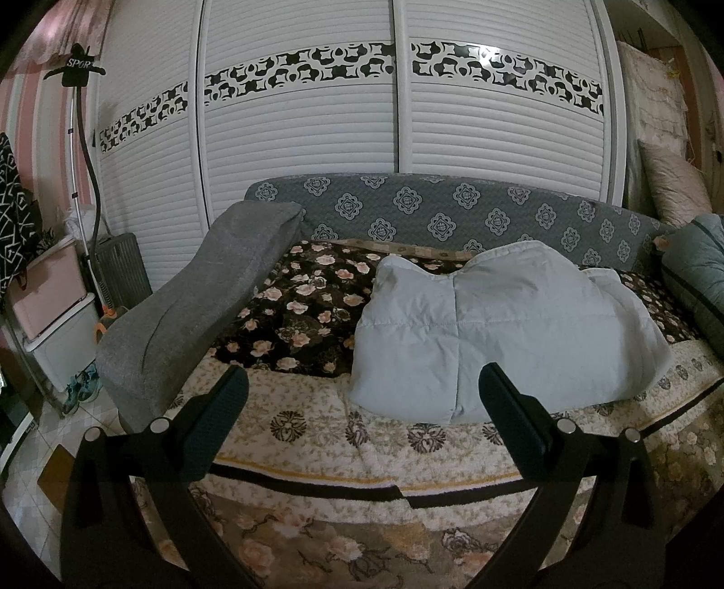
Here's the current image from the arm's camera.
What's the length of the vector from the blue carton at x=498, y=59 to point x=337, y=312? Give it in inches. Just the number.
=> Blue carton not found
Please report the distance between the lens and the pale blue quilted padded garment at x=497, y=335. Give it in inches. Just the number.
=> 11.3
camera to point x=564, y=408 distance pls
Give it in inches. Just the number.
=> 10.6
